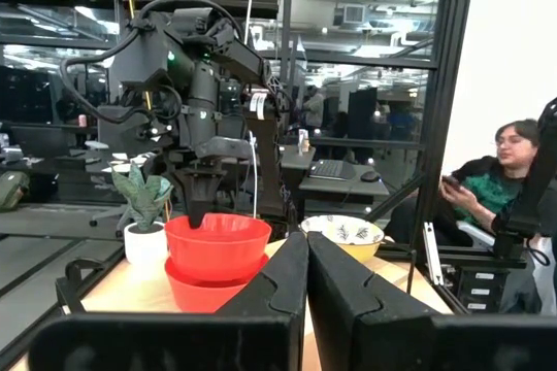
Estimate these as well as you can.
Question: Robot self-check: advance 20 inches in gripper direction; still short of the red mini bowl at (217, 251)?
Answer: no

Question: Tell me how far the end effector's fingertips are from the patterned bowl at (352, 232).
Answer: 17.4 inches

Question: What left-right shift would put the TCP in line with the red mini bowl at (217, 251)?
Answer: left: 2.8 inches

Question: How much up-down offset separates the red mini bowl at (217, 251) from the TCP's approach line in the tool frame?
Answer: down: 4.8 inches

